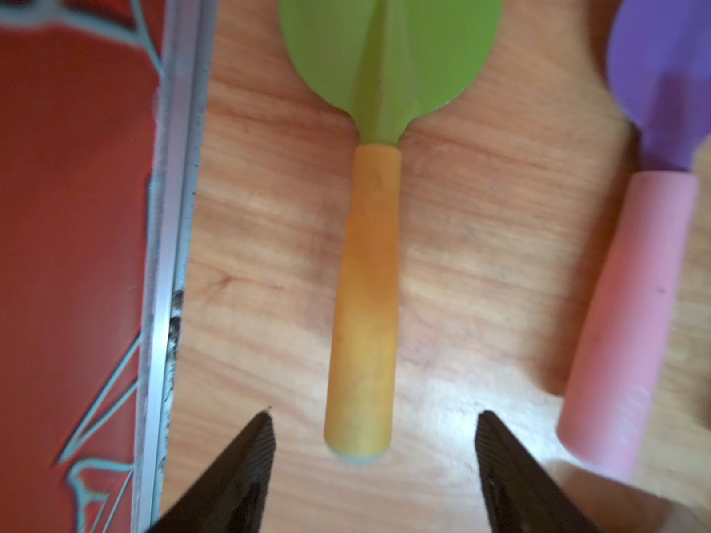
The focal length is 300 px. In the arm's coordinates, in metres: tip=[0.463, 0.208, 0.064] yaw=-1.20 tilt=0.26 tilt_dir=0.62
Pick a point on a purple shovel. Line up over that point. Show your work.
Purple shovel: pixel (700, 58)
Going straight down, the gripper lands at: (373, 414)
Error right in the picture ≈ 0.107 m
Error up in the picture ≈ 0.110 m
Picture right, in the arm's axes = (cos(yaw), sin(yaw)) = (cos(-1.20), sin(-1.20)) = (0.362, -0.932)
Picture up, in the arm's axes = (-sin(yaw), cos(yaw)) = (0.932, 0.362)
Move = error right × picture right + error up × picture up = 0.107 × (0.362, -0.932) + 0.110 × (0.932, 0.362) = (0.141, -0.060) m
New position = tip + move = (0.463, 0.208) + (0.141, -0.060) = (0.604, 0.148) m
Length of the move = √(0.141² + (-0.060)²) = 0.153 m
Already lined up (within 0.02 m)? 0.153 ≥ 0.02, so no
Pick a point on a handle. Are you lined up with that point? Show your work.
Handle: pixel (625, 328)
Going straight down, the gripper lands at: (373, 414)
Error right in the picture ≈ 0.089 m
Error up in the picture ≈ 0.024 m
Picture right, in the arm's axes = (cos(yaw), sin(yaw)) = (cos(-1.20), sin(-1.20)) = (0.362, -0.932)
Picture up, in the arm's axes = (-sin(yaw), cos(yaw)) = (0.932, 0.362)
Move = error right × picture right + error up × picture up = 0.089 × (0.362, -0.932) + 0.024 × (0.932, 0.362) = (0.055, -0.074) m
New position = tip + move = (0.463, 0.208) + (0.055, -0.074) = (0.518, 0.134) m
Length of the move = √(0.055² + (-0.074)²) = 0.092 m
Lined up (within 0.02 m)? 0.092 ≥ 0.02, so no
